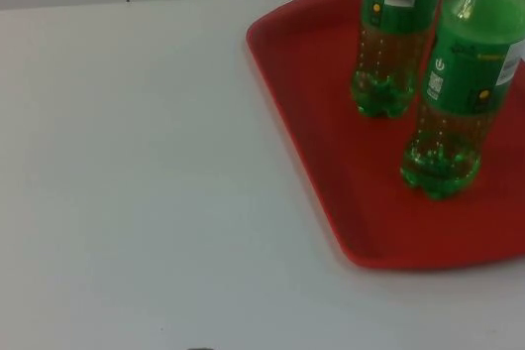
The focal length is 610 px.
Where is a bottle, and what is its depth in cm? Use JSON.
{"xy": [489, 9], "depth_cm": 39.0}
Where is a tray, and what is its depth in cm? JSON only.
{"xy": [385, 224], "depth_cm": 50.2}
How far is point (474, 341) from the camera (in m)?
0.43
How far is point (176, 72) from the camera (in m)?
0.65
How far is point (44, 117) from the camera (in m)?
0.61
